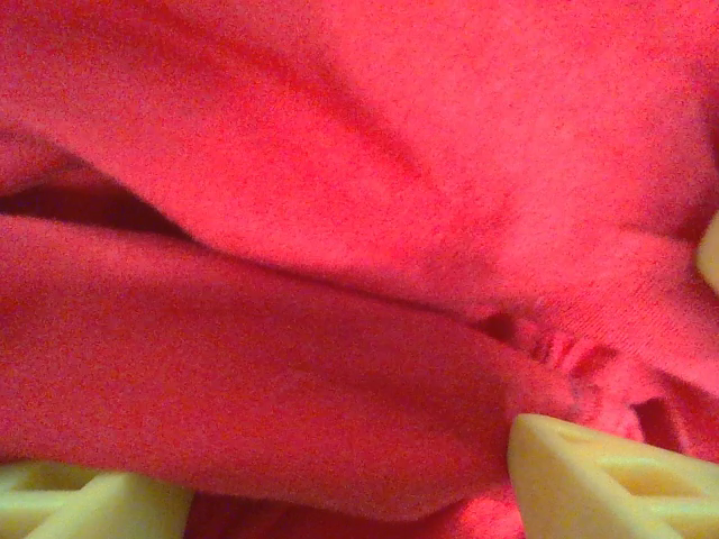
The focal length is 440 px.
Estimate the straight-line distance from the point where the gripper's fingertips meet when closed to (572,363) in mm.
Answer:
51

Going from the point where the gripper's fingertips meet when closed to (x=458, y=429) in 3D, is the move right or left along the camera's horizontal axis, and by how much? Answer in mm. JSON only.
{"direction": "right", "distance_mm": 20}

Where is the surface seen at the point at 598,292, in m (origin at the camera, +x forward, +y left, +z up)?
(0.091, -0.051, -0.004)

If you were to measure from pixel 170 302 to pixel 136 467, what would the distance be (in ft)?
0.09

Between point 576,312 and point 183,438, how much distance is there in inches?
3.12

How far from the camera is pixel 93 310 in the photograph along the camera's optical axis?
0.07m

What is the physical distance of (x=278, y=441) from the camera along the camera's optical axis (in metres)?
0.07

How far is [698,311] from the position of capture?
0.09 meters

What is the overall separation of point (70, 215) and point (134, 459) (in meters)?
0.04

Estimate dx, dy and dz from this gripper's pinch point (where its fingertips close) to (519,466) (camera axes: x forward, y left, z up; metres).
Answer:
(-0.004, -0.034, -0.005)

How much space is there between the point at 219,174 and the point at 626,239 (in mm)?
81

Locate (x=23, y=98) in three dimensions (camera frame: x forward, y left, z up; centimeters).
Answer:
(6.8, 5.1, 2.7)

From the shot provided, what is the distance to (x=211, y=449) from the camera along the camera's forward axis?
0.07 m

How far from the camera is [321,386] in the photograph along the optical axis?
7.8 cm

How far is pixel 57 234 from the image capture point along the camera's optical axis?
72 millimetres

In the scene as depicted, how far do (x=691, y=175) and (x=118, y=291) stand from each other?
0.381ft

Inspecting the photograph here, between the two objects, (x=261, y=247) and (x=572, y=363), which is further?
(x=572, y=363)

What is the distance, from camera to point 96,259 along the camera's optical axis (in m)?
0.07

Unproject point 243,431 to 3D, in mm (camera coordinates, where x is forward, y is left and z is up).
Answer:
(72, 18, -26)

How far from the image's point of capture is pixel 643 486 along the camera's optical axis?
0.238 ft

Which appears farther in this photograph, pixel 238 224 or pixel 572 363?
pixel 572 363

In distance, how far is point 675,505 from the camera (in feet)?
0.19
